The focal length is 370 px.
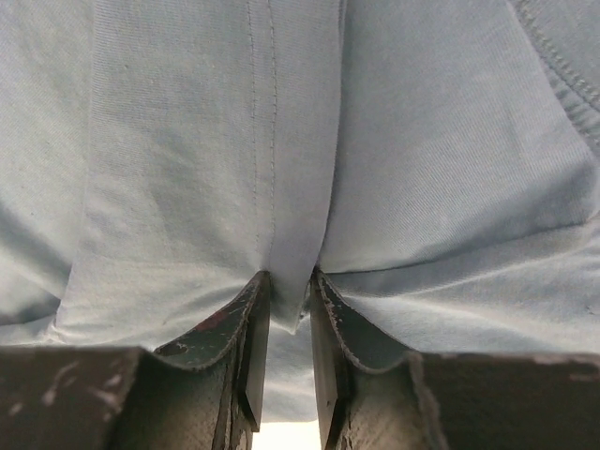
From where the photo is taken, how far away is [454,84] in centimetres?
10.2

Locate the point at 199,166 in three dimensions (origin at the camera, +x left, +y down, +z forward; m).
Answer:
(0.036, -0.022, 0.130)

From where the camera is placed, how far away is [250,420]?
0.370 feet

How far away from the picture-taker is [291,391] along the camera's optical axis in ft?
0.64

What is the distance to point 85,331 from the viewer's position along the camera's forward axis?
7.23 inches

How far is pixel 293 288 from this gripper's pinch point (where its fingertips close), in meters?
0.007

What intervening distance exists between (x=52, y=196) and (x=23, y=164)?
0.050 ft

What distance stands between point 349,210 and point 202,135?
5.7cm

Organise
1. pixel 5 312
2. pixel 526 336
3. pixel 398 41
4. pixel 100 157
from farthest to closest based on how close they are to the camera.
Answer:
pixel 5 312
pixel 526 336
pixel 100 157
pixel 398 41

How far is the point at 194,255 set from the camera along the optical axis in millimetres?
152

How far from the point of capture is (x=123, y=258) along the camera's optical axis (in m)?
0.15

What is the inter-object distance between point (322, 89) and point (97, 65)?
0.228ft

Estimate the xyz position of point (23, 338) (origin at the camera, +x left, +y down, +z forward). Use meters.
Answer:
(0.151, 0.061, 0.198)

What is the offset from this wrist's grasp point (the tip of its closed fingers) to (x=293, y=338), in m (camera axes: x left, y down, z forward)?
(-0.001, 0.032, 0.025)

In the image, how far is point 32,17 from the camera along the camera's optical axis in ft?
0.35

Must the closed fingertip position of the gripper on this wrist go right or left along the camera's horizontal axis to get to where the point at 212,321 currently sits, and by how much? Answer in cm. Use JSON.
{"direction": "left", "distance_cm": 1.8}

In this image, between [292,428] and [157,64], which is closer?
[157,64]

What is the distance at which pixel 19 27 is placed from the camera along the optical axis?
0.11 m

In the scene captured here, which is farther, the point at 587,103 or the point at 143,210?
the point at 143,210

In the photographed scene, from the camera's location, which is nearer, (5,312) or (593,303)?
(593,303)

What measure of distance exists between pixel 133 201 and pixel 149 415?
0.369 feet

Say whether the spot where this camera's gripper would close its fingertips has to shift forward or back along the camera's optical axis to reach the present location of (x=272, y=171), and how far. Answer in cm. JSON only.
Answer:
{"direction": "back", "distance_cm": 2.4}

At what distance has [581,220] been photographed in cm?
12.2

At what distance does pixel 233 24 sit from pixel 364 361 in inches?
3.60

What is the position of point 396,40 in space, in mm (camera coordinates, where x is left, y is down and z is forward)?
(-26, -50, 97)

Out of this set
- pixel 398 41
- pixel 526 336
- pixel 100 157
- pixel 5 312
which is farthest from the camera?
pixel 5 312

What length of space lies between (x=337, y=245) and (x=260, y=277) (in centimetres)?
3.2
